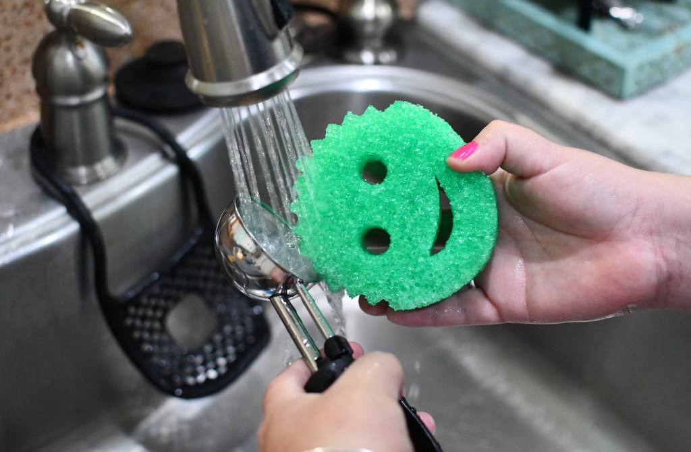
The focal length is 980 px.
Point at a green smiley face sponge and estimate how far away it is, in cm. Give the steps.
Position in the image: (393, 207)
Endpoints: (326, 129), (461, 286)
Span in the image = sqrt((461 - 326)^2 + (286 - 129)^2) = 207 px
Physical span ≈ 10.5 cm
Distance from the camera = focal length * physical span / span in the image = 980 * 10.5 / 207 = 49.7 cm
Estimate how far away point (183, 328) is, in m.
0.634
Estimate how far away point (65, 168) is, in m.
0.586
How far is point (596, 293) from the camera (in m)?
0.522
